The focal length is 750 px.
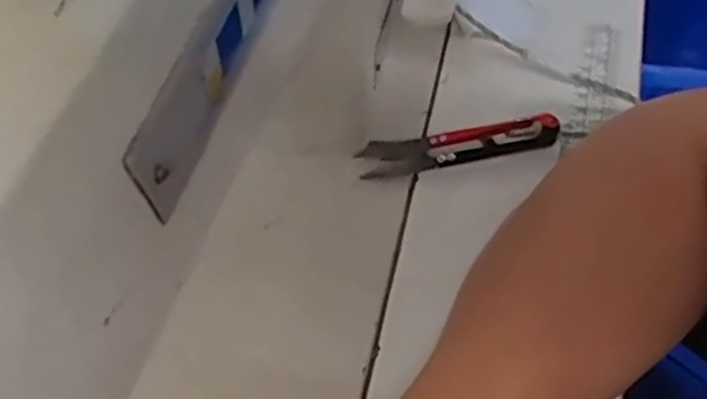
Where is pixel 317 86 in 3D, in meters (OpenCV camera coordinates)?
(-0.017, -0.056, 0.375)

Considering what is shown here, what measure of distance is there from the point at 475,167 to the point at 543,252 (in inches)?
3.16

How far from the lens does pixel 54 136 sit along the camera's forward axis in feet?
0.426

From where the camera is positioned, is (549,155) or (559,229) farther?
(549,155)

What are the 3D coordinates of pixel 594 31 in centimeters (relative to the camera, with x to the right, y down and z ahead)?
(14.0, -9.7, 43.2)

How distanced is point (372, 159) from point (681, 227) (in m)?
0.153

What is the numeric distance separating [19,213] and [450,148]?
0.286 meters

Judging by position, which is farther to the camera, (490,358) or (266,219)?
(266,219)

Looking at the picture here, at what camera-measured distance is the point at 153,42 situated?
6.07 inches

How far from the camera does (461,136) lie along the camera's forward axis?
0.392 meters

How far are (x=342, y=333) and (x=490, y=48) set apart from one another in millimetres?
179

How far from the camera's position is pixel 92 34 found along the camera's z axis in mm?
139

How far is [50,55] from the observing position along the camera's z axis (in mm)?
134

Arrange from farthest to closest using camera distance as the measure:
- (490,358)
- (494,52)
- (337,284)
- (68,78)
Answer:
(494,52)
(337,284)
(490,358)
(68,78)

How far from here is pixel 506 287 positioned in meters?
0.307

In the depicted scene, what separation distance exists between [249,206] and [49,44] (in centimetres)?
23.2

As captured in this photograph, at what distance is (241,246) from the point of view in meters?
0.359

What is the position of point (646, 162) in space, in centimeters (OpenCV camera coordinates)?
(12.1, -1.5, 30.2)

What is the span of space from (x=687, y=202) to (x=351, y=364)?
0.157 meters

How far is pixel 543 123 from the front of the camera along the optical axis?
0.387 m

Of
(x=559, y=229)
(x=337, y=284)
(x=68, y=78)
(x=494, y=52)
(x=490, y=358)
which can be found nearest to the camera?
(x=68, y=78)

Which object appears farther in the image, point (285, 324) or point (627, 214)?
point (285, 324)

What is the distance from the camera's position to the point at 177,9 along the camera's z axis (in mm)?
161
